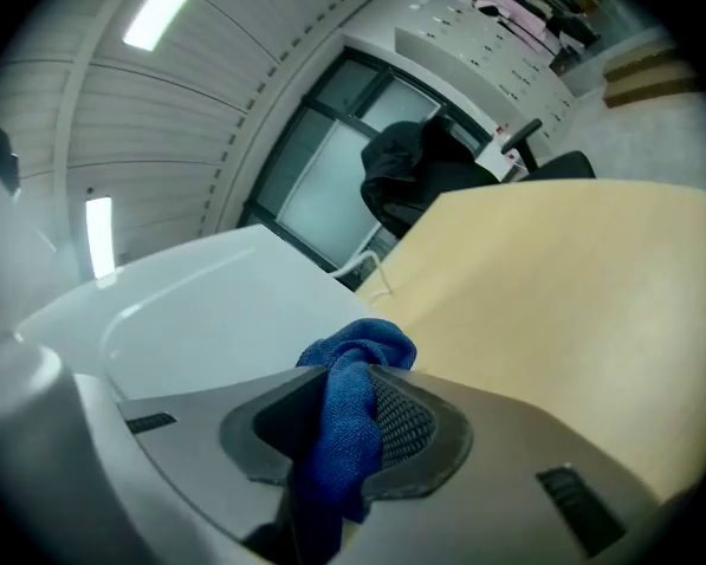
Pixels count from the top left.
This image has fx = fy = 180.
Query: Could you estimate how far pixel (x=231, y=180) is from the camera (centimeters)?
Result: 192.0cm from the camera.
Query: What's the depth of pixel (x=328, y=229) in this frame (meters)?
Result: That's 2.492m.
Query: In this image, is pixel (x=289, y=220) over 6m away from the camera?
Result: No
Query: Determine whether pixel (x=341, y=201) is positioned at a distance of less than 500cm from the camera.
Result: Yes
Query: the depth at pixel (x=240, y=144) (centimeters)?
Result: 170.7cm.
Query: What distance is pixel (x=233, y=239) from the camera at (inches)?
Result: Depth: 7.0in.
